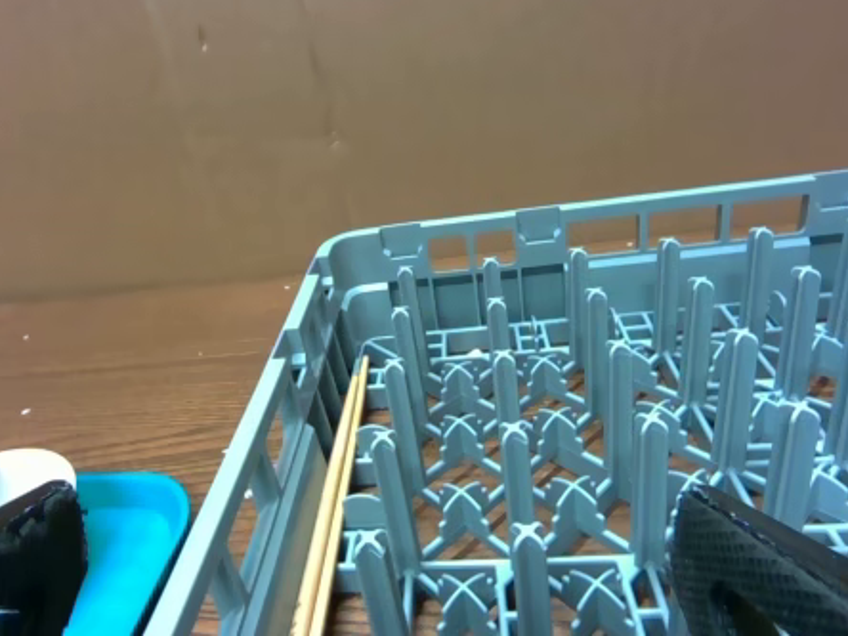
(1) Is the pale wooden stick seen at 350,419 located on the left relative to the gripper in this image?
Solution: Yep
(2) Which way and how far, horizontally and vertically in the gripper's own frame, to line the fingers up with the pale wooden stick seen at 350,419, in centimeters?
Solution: 1.7 centimeters left and 15.0 centimeters down
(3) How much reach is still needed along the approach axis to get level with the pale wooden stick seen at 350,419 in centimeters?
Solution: 22.9 centimeters
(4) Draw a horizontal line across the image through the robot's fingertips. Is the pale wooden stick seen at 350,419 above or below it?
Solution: Above
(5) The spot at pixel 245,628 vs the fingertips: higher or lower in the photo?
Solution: Lower
